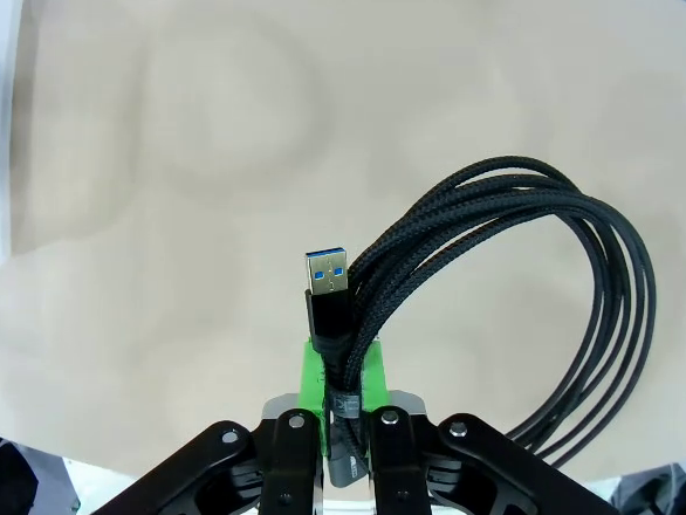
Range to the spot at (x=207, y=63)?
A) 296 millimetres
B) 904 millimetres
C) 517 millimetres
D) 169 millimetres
A
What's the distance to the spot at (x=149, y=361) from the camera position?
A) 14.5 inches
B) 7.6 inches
A
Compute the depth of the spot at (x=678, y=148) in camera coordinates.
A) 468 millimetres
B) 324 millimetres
B
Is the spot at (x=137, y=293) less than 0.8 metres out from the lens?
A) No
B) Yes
B
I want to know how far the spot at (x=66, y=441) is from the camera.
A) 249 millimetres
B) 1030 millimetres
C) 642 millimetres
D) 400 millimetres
D
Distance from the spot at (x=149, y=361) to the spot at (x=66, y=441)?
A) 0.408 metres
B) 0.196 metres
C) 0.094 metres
B
